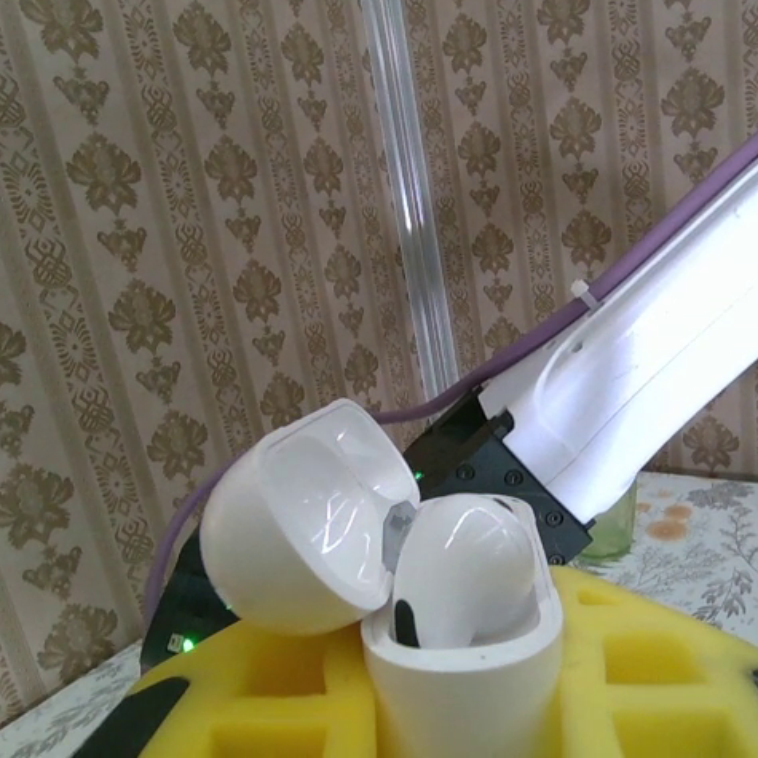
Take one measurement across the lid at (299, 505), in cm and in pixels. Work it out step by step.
Actual size: about 2.0 cm
Endpoints: (261, 440), (363, 615)
Size in pixels = sqrt((363 - 261)^2 + (615 - 440)^2) = 203 px
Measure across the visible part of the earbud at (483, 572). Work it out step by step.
Actual size: about 1.5 cm
Endpoints: (394, 572), (535, 572)
Size in pixels = 535 - 394 = 141 px
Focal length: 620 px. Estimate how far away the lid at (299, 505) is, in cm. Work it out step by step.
Depth = focal length * actual size / size in pixels = 620 * 2.0 / 203 = 6.1 cm
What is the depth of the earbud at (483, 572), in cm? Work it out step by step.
Depth = focal length * actual size / size in pixels = 620 * 1.5 / 141 = 6.6 cm
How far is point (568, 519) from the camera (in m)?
0.226
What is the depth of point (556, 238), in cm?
82.2
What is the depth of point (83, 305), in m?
0.564
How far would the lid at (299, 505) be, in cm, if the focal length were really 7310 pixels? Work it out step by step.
Depth = focal length * actual size / size in pixels = 7310 * 2.0 / 203 = 72.0 cm
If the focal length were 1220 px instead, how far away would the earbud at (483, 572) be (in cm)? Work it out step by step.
Depth = focal length * actual size / size in pixels = 1220 * 1.5 / 141 = 13.0 cm
